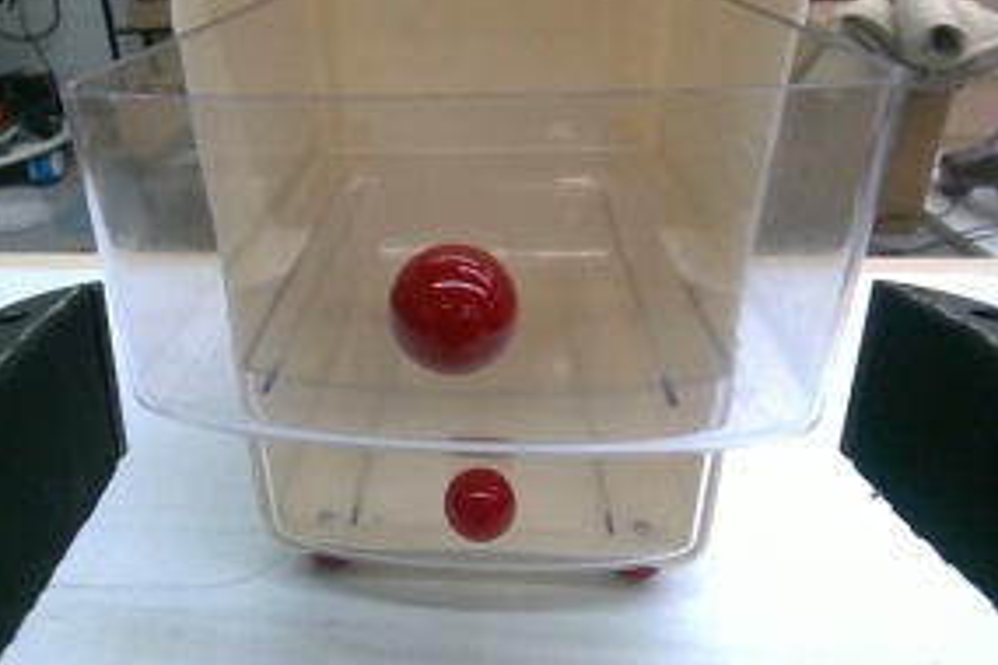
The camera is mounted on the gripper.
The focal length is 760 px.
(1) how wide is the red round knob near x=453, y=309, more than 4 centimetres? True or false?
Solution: False.
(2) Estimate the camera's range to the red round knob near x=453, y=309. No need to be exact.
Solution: That's 10 centimetres.
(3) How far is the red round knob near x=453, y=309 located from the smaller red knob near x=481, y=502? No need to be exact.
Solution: Roughly 10 centimetres.
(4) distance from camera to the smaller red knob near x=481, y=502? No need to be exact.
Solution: 18 centimetres or so.
